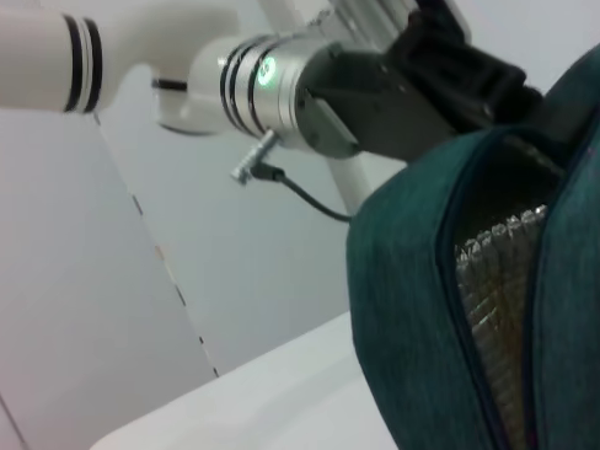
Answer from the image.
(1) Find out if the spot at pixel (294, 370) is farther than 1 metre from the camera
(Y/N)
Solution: N
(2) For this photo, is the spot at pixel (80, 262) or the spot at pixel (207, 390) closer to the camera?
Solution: spot at pixel (207, 390)
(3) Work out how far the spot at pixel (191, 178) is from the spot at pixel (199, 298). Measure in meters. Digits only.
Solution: 0.23
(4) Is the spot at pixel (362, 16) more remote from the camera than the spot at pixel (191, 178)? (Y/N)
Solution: N
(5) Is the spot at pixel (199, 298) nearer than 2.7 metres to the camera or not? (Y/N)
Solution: Y
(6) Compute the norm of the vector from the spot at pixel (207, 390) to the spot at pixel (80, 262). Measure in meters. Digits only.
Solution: 0.79
